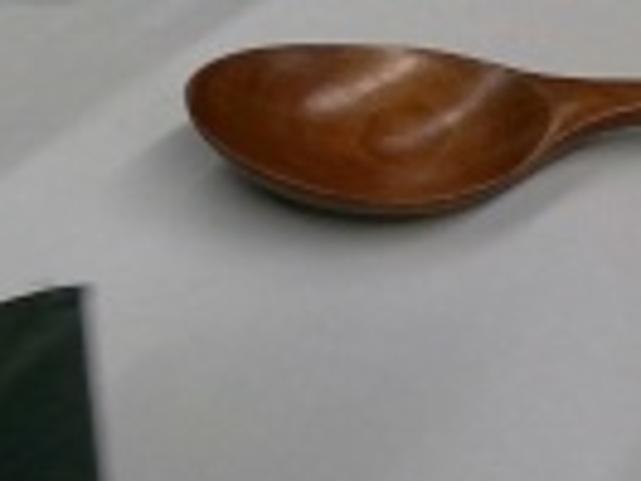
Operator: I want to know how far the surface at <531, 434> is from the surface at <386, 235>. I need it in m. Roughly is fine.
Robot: About 0.05 m.
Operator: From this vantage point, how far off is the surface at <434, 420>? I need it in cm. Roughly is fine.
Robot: It's roughly 16 cm from the lens.
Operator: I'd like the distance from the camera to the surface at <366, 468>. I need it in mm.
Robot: About 159 mm.
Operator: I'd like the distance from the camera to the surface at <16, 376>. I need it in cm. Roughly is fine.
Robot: It's 8 cm away.
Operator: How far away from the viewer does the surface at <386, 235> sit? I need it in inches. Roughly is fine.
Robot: Somewhere near 7 in.
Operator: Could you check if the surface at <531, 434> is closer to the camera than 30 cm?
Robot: Yes.
